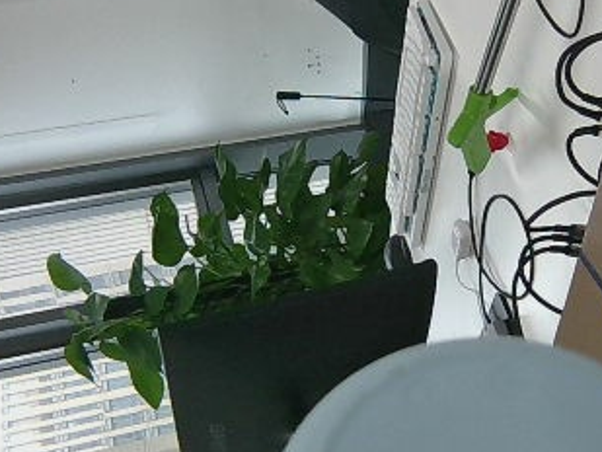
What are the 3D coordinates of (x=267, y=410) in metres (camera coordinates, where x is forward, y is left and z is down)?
(1.131, 0.040, 0.227)

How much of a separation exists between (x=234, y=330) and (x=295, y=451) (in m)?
0.87

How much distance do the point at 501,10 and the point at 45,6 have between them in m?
2.96

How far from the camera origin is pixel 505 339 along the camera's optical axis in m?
0.14

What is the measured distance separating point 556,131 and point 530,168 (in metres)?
0.09

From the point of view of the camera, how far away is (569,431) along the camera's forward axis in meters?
0.12

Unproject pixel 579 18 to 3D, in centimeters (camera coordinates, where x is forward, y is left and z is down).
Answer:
(86.3, -27.2, -20.4)

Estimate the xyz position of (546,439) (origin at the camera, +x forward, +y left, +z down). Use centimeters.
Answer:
(12.2, -3.4, 2.9)

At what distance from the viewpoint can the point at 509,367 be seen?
0.441ft

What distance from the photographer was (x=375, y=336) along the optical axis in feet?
3.53

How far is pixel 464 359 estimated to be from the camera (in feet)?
0.45

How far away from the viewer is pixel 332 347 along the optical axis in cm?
106.7

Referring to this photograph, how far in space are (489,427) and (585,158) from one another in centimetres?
78.4

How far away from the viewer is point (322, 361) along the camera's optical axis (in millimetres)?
1082

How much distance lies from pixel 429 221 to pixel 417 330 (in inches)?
15.68

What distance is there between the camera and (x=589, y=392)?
0.423 feet

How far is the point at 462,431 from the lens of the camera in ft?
0.41
